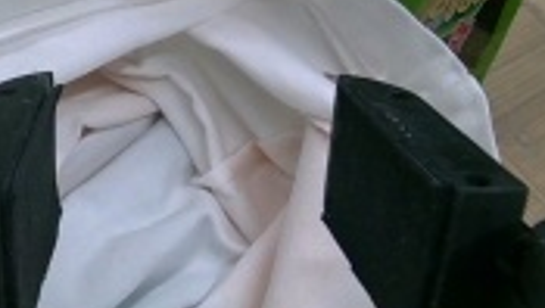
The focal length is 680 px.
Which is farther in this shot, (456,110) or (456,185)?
(456,110)

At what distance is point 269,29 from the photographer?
0.853ft

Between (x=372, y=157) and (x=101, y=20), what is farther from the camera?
(x=101, y=20)

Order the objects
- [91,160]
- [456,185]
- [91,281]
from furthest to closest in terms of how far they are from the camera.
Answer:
[91,160], [91,281], [456,185]

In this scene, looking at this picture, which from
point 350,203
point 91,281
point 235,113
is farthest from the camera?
point 235,113

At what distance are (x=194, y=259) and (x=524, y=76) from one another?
27.4 cm

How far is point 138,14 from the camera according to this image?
239 millimetres

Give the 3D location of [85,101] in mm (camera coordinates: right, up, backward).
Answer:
(-73, 21, -255)

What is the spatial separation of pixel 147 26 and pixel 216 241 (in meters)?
0.084

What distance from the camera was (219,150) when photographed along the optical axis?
0.278 meters

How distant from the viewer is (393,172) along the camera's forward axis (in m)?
0.093

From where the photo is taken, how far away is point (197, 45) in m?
0.259

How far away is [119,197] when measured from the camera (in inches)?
9.92

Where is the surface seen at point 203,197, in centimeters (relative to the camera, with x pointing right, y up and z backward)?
(-2.8, -1.7, -26.7)

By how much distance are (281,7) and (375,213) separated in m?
0.169

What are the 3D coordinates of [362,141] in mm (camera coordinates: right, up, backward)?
(13, 2, -103)

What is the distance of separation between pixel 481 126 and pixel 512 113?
19.1 centimetres

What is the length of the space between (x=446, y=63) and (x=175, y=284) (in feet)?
0.396

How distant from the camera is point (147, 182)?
0.855ft

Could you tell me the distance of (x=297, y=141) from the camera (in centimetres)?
26.9

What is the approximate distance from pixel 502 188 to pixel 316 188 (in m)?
0.161

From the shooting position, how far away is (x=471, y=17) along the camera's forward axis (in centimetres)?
33.1

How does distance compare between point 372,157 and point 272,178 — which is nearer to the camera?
point 372,157
